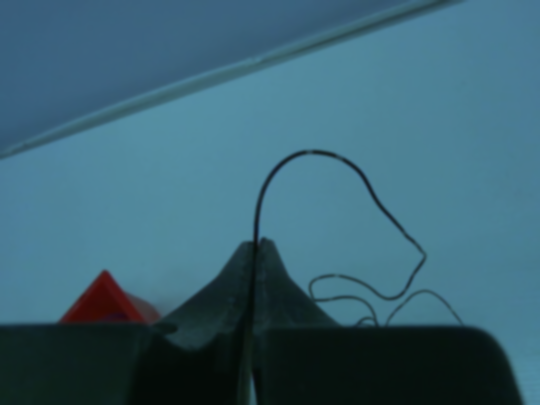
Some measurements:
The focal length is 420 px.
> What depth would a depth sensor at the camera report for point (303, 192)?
0.468 metres
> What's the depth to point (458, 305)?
0.345 metres
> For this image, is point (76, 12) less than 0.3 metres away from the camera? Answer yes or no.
no
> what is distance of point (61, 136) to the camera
0.774 metres
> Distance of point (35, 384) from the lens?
0.032 metres
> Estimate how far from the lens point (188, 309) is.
0.087 metres
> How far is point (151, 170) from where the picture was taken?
0.598 metres
